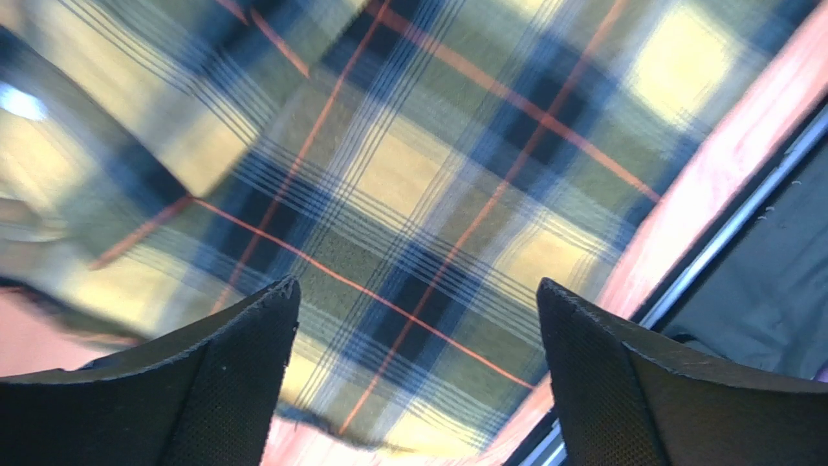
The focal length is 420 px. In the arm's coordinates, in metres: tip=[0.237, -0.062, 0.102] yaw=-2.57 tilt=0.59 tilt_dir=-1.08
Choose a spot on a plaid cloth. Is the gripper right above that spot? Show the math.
Plaid cloth: at (408, 184)
Where the gripper would land: (410, 223)
Error right in the image ≈ -0.001 m
Error up in the image ≈ 0.022 m
Image right, in the arm's axes = (cos(yaw), sin(yaw)) = (cos(-2.57), sin(-2.57)) = (-0.841, -0.541)
Image up, in the arm's axes = (-sin(yaw), cos(yaw)) = (0.541, -0.841)
Move = error right × image right + error up × image up = -0.001 × (-0.841, -0.541) + 0.022 × (0.541, -0.841) = (0.013, -0.018) m
Target = tip + move = (0.237, -0.062) + (0.013, -0.018) = (0.250, -0.080) m
Length of the move = √(0.013² + (-0.018)²) = 0.022 m
Lined up (within 0.02 m)? 0.022 ≥ 0.02, so no
